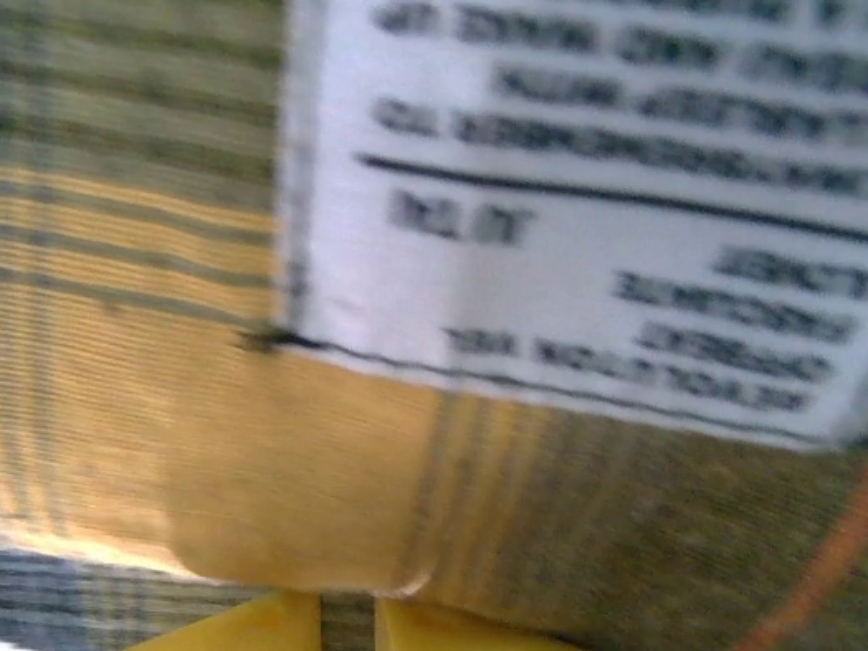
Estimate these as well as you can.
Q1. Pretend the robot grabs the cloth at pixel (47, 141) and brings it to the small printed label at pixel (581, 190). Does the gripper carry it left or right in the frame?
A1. right

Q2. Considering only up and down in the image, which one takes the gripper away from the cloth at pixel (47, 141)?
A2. down

